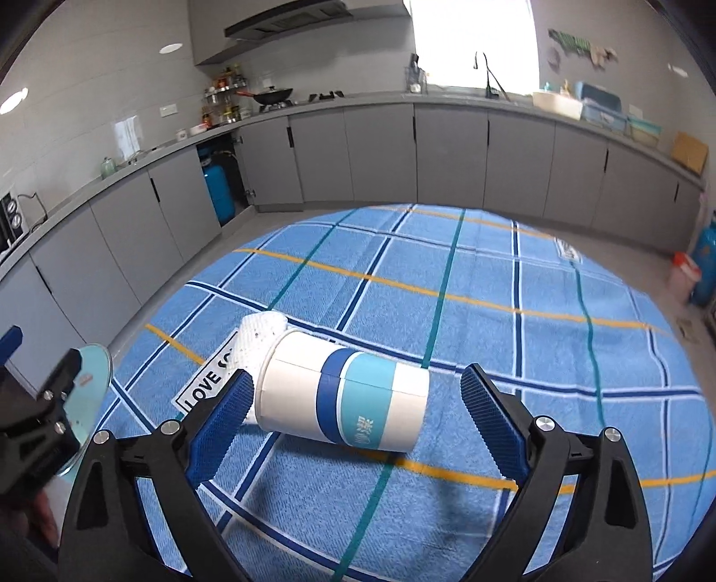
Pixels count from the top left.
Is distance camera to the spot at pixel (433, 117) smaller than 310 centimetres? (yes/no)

yes

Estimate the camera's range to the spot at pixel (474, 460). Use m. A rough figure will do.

0.14 metres

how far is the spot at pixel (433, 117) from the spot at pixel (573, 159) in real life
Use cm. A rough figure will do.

90 centimetres

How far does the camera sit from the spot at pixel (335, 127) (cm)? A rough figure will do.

149 centimetres

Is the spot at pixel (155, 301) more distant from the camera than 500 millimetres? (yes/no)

yes

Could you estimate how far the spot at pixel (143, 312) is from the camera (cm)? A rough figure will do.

121 centimetres

